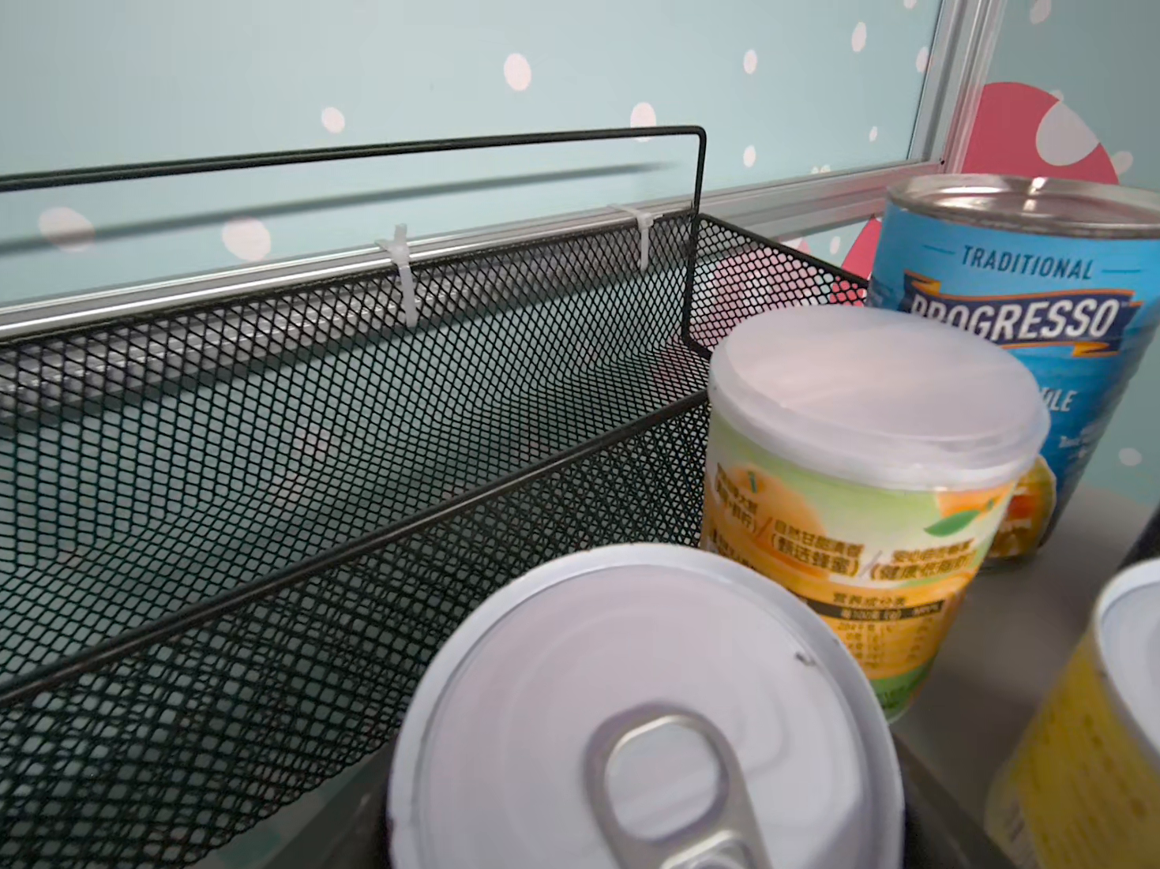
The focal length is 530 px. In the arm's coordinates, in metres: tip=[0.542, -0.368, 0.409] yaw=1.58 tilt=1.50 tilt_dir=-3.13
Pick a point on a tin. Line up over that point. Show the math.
Tin: pixel (1049, 264)
Where the gripper would land: (636, 762)
Error right in the picture ≈ 0.110 m
Error up in the picture ≈ 0.086 m
Picture right, in the arm's axes = (cos(yaw), sin(yaw)) = (cos(1.58), sin(1.58)) = (-0.009, 1.000)
Picture up, in the arm's axes = (-sin(yaw), cos(yaw)) = (-1.000, -0.009)
Move = error right * picture right + error up * picture up = 0.110 * (-0.009, 1.000) + 0.086 * (-1.000, -0.009) = (-0.087, 0.109) m
Target = tip + move = (0.542, -0.368) + (-0.087, 0.109) = (0.455, -0.259) m
Distance to move = sqrt((-0.087)^2 + 0.109^2) = 0.139 m
Lined up to begin with (within 0.02 m)? 0.139 >= 0.02, so no
